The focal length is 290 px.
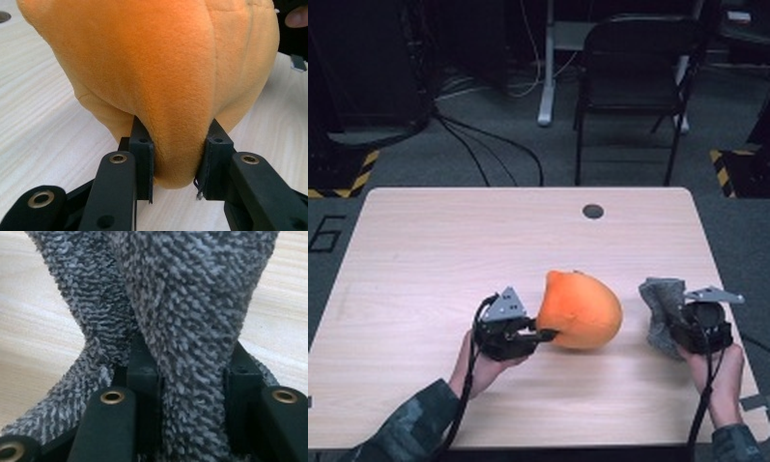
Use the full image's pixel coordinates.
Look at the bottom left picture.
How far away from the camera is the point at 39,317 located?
19.6 cm

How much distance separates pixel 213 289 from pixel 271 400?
3.0cm

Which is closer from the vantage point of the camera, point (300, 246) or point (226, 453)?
point (226, 453)

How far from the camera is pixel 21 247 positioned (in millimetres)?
221

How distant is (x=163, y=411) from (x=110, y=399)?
0.015 m

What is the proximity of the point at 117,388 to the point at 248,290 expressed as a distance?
0.041 metres

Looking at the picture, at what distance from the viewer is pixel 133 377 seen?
0.250ft

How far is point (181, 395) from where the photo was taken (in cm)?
7.6

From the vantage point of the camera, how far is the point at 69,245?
89mm

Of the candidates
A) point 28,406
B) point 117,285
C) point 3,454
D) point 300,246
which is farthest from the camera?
point 300,246

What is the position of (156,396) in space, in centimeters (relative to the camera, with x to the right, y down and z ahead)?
(0.1, 1.3, 7.7)

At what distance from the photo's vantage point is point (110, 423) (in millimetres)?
64

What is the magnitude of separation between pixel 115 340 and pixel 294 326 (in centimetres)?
14.4

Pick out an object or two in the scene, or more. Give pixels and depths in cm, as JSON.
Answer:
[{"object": "cloth", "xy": [187, 251], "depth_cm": 6.7}]

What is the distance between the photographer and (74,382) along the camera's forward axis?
3.79 inches

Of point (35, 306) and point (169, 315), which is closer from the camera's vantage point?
point (169, 315)

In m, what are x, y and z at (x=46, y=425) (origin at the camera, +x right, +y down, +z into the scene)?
(-0.031, 0.022, 0.085)

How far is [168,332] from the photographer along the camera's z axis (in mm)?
74
